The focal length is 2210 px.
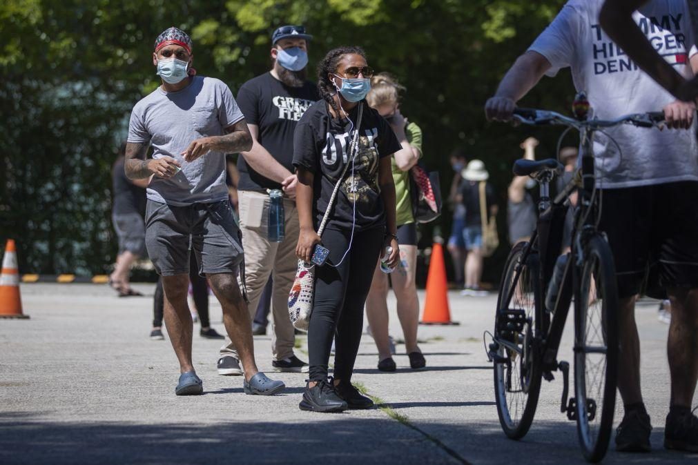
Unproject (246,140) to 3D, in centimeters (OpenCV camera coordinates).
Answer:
(-56, -51, 1220)

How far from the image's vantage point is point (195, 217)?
12027 mm

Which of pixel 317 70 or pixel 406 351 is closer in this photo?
pixel 317 70

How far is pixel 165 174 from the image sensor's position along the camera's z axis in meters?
11.6

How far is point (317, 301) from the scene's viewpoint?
11.0 metres

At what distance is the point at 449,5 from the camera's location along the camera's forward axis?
1417 inches

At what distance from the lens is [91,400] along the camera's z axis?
1136 centimetres

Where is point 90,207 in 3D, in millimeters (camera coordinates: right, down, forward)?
(-4786, -466, 40898)

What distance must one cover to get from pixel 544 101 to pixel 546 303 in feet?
109

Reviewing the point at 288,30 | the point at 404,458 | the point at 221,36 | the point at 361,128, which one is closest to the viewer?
the point at 404,458

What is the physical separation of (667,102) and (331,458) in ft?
7.19

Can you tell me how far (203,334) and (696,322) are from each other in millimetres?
10329

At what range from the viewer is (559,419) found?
10.7 meters

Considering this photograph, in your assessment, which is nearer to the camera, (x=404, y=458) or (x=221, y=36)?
(x=404, y=458)

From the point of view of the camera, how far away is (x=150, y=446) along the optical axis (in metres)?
8.88

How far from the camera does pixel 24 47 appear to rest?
38.4 metres

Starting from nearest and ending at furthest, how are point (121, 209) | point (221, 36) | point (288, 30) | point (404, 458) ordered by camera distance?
point (404, 458), point (288, 30), point (121, 209), point (221, 36)

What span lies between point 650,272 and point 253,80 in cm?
537

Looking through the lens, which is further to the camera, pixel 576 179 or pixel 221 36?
pixel 221 36

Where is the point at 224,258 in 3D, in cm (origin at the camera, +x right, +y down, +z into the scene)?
(-67, 14, 1191)

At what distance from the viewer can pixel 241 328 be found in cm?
1205

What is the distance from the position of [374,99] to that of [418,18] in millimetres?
23488

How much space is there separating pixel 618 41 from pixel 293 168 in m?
5.95
